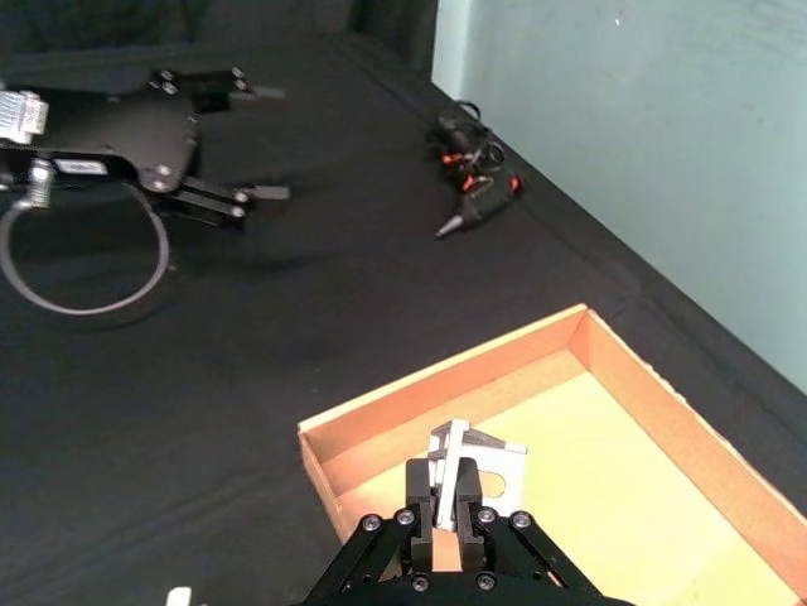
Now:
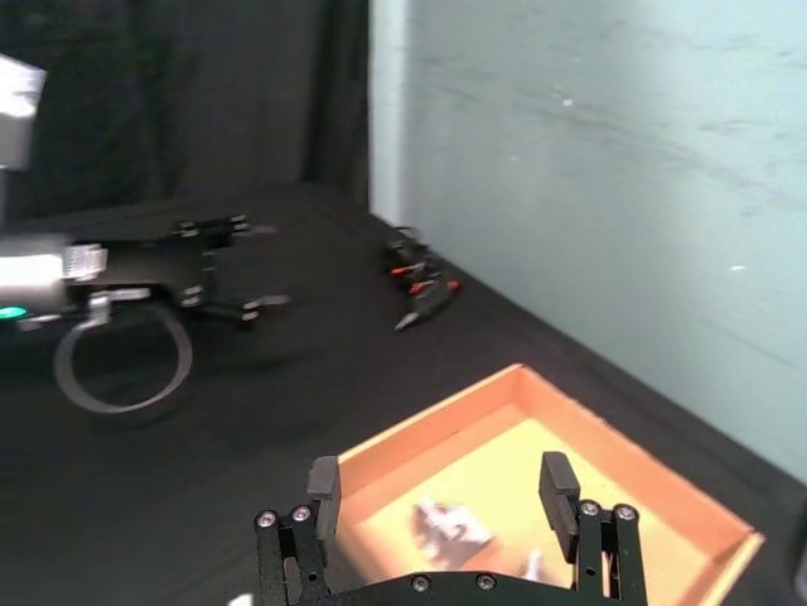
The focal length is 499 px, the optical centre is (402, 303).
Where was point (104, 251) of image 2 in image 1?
[43, 106]
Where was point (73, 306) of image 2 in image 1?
[11, 175]
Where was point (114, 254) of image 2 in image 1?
[58, 111]
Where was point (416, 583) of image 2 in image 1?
on the gripper
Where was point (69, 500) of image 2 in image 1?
[18, 412]
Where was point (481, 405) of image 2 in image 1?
[527, 352]
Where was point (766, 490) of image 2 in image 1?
out of view
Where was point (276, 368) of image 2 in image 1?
[283, 270]
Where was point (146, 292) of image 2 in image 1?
[102, 167]
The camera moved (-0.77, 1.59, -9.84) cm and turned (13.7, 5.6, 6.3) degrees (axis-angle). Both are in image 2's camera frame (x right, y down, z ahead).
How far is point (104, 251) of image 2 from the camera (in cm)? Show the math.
Same point in image 1: (43, 106)
Lens distortion: small
Without the rotation = (43, 106) rotated by (-13.7, -5.6, -6.3) degrees = (-27, 267)
Disparity in x = -27 - 104 = -131 px
Pixels from centre = -27 - 402 = -429 px
Depth = (focal length · move right - pixels from centre · move ahead) / disparity = (499 · (-0.77) - (-429) · (-9.84)) / (-131) = (-384.23 - 4221.36) / (-131) = -4605.59 / (-131) = 35.2 cm
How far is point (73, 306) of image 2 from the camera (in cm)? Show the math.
Same point in image 1: (11, 175)
Lens distortion: small
Without the rotation = (11, 175) rotated by (-13.7, -5.6, -6.3) degrees = (-70, 340)
Disparity in x = -70 - 73 = -143 px
Pixels from centre = -70 - 402 = -472 px
Depth = (focal length · move right - pixels from centre · move ahead) / disparity = (499 · (-0.77) - (-472) · (-9.84)) / (-143) = (-384.23 - 4644.48) / (-143) = -5028.71 / (-143) = 35.2 cm
